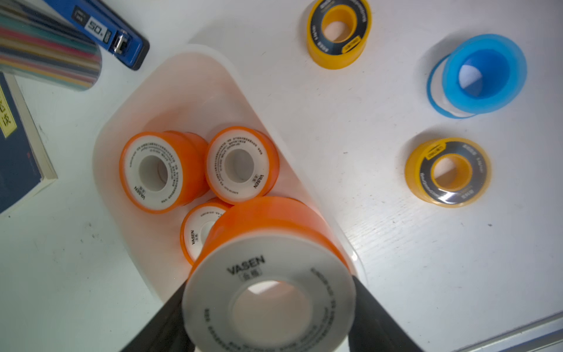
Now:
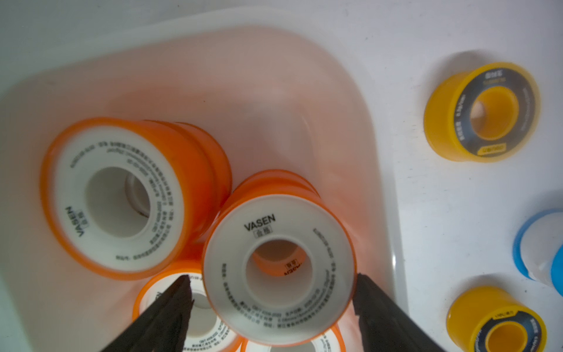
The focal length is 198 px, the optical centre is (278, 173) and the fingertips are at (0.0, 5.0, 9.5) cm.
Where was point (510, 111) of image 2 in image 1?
[350, 16]
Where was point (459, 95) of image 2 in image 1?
[310, 27]
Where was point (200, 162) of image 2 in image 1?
[184, 141]
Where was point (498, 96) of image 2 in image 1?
[338, 12]
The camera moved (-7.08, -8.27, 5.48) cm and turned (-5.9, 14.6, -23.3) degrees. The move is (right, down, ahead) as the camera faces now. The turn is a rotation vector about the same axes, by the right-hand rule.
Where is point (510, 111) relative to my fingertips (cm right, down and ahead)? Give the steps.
Match in image 1: (350, 16)
Lens distortion: small
Corrected for the turn = (350, 16) rotated by (5.9, -14.6, 23.3) degrees = (359, 30)
Disparity in x = 359 - 510 = -151 px
Pixels from centre = 359 - 278 = 81 px
Depth = (focal length * move right - pixels from centre * move ahead) / disparity = (198 * (-7.08) - 81 * 5.48) / (-151) = (-1401.84 - 443.88) / (-151) = -1845.72 / (-151) = 12.2 cm
Right of the camera ~ 14.4 cm
Down from the camera ~ -3.6 cm
Offset = (right, down, depth) - fingertips = (14.4, -3.6, 12.2) - (0.0, 5.0, 9.5) = (14.4, -8.6, 2.7) cm
Would closing now pinch that exact spot? no
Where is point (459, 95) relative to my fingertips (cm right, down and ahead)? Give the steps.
Match in image 1: (310, 27)
Lens distortion: small
Corrected for the turn = (310, 27) rotated by (5.9, -14.6, 23.3) degrees = (322, 17)
Disparity in x = 322 - 459 = -137 px
Pixels from centre = 322 - 278 = 44 px
Depth = (focal length * move right - pixels from centre * move ahead) / disparity = (198 * (-7.08) - 44 * 5.48) / (-137) = (-1401.84 - 241.12) / (-137) = -1642.96 / (-137) = 12.0 cm
Right of the camera ~ 11.0 cm
Down from the camera ~ -4.4 cm
Offset = (right, down, depth) - fingertips = (11.0, -4.4, 12.0) - (0.0, 5.0, 9.5) = (11.0, -9.4, 2.5) cm
Would closing now pinch that exact spot? no
